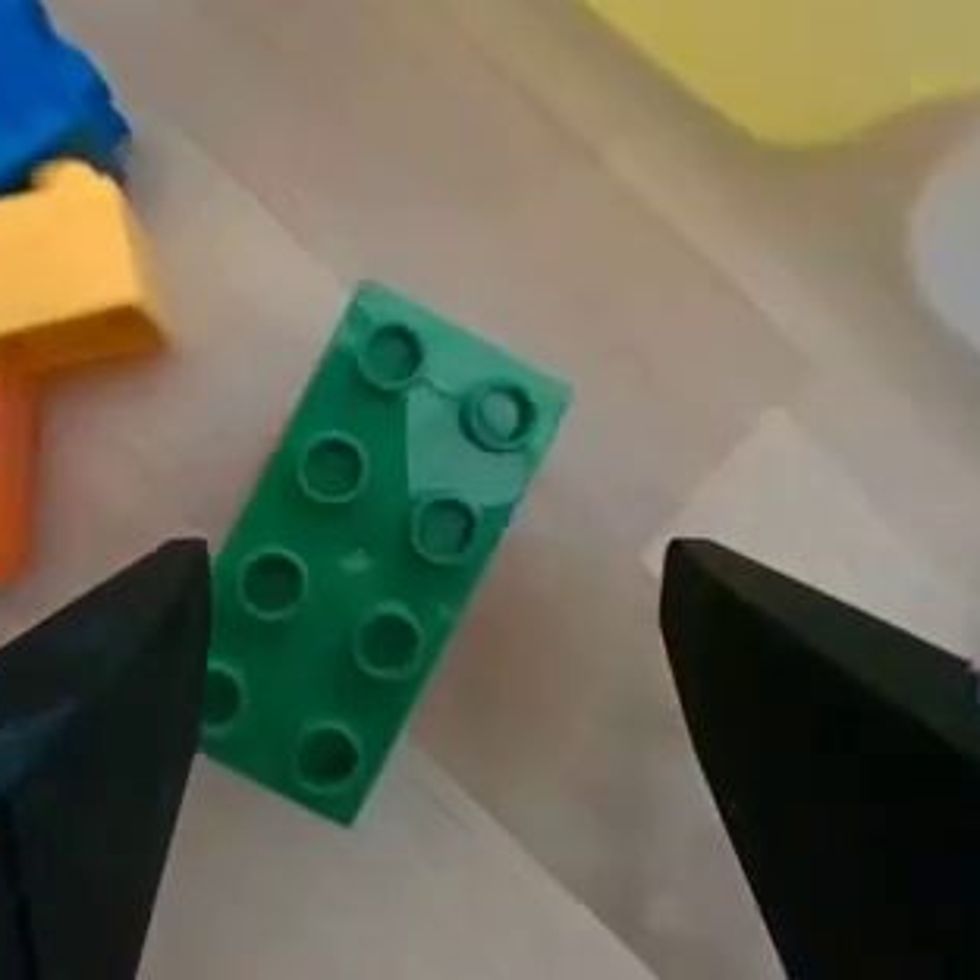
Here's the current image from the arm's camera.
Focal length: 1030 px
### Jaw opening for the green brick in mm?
It's about 31 millimetres across.

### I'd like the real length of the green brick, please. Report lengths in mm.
That's around 64 millimetres.

